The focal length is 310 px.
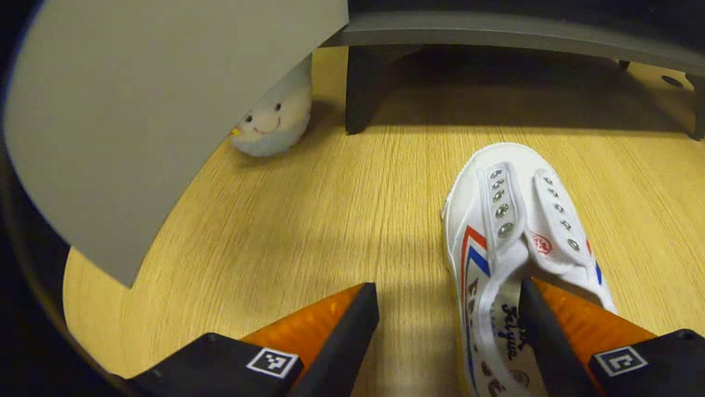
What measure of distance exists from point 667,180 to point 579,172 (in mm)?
121

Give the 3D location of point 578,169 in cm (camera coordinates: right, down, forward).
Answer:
(22.4, -2.7, 23.7)

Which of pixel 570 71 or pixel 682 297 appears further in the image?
pixel 570 71

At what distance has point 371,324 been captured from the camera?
5.87 inches

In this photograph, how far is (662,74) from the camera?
1.023ft

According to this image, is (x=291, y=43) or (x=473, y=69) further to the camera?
(x=473, y=69)

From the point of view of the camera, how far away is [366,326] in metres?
0.139

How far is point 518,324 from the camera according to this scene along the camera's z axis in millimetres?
120

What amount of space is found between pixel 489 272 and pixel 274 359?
107 mm

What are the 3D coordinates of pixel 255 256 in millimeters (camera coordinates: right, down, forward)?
(-89, 59, 255)

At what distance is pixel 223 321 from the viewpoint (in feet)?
0.719

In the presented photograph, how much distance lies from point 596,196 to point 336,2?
0.308m

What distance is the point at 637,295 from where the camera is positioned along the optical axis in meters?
0.145

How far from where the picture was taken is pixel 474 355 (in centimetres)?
11.8

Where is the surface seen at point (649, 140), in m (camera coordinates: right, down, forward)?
(0.362, -0.070, 0.230)

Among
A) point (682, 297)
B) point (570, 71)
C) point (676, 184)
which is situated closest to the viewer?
point (682, 297)

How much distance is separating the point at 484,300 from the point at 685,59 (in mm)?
368

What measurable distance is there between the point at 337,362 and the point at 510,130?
1.007 feet

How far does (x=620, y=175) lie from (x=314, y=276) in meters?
0.314

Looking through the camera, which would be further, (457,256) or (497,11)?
(497,11)

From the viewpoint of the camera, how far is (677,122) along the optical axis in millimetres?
230

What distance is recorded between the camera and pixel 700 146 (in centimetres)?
19.1

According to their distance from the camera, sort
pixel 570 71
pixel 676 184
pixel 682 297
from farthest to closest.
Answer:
1. pixel 570 71
2. pixel 676 184
3. pixel 682 297
